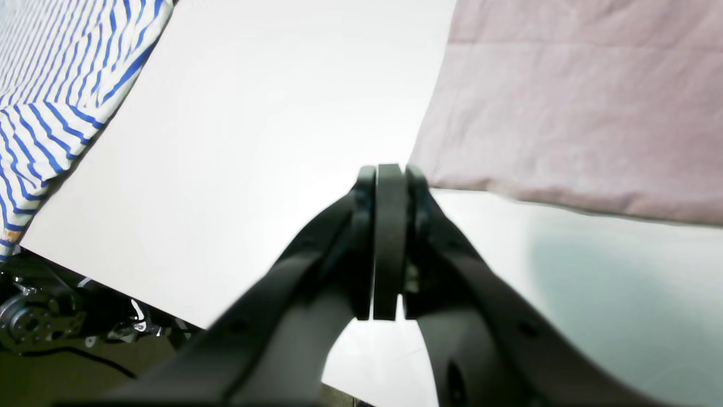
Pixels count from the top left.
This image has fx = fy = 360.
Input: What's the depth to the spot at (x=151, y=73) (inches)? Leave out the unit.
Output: 13.0
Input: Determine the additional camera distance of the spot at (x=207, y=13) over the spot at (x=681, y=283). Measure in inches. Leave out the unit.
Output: 7.0
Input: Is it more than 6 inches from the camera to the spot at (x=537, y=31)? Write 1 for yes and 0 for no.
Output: 1
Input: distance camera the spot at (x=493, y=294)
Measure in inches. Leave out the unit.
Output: 2.8
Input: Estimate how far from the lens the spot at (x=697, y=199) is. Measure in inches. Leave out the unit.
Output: 5.6
